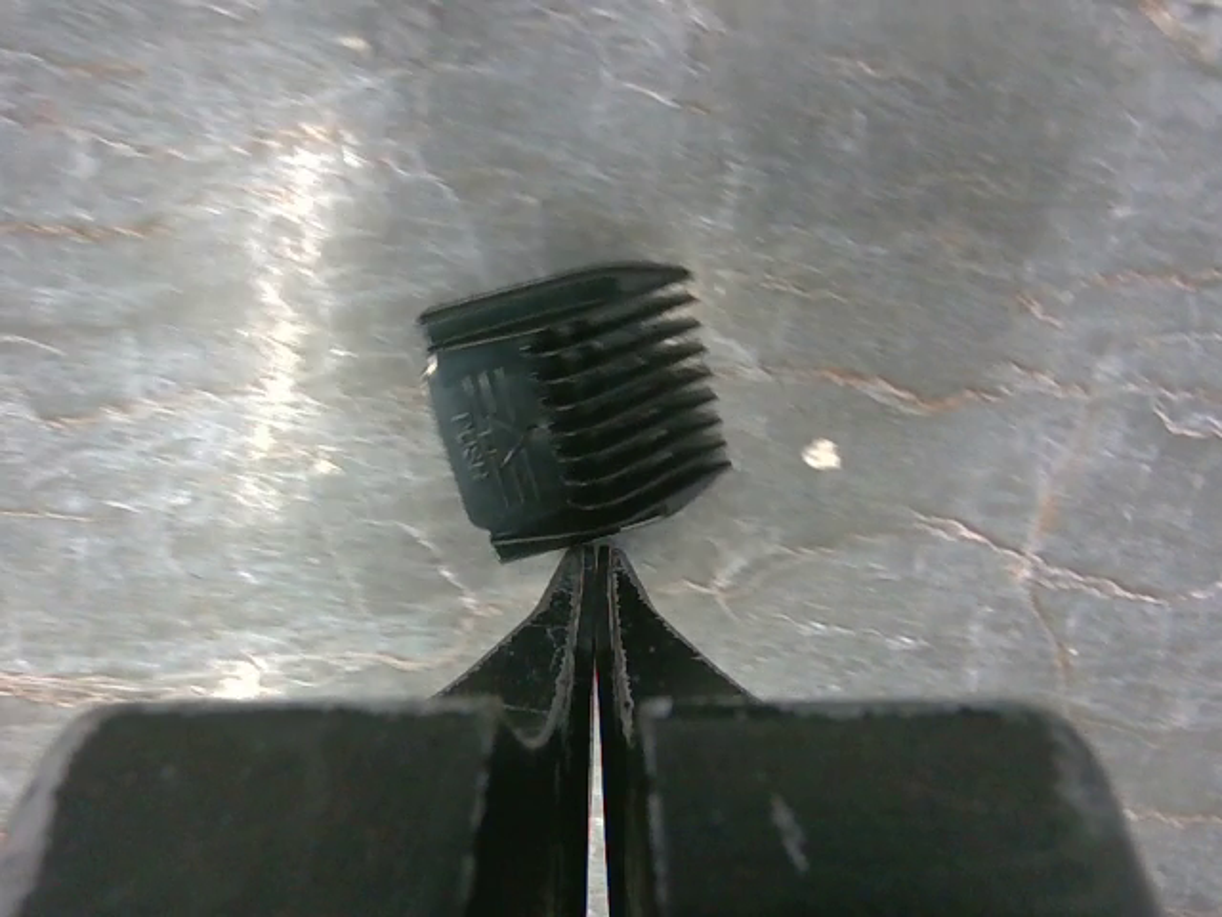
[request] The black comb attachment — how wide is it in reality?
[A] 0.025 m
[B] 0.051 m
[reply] [B] 0.051 m
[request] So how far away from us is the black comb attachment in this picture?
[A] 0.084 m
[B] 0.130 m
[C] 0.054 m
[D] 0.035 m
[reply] [B] 0.130 m
